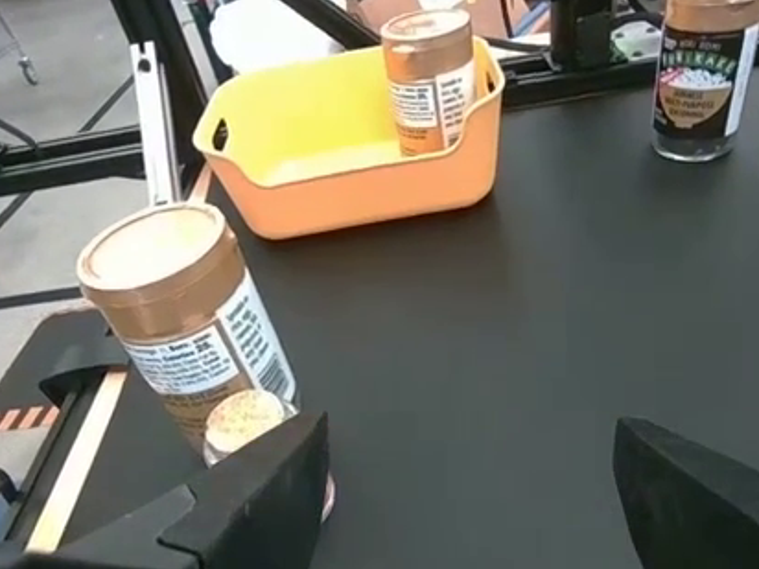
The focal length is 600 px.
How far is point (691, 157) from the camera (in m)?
0.41
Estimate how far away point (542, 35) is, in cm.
61.5
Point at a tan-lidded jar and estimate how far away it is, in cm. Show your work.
Location: (166, 282)
Edges: (129, 352), (251, 284)
Size in pixels = √((251 − 129)² + (352 − 284)²) = 140 px
Actual size ≈ 5.4 cm
Distance from the camera = focal length × actual size / size in pixels = 600 × 5.4 / 140 = 23.1 cm
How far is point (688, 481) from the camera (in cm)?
8.2
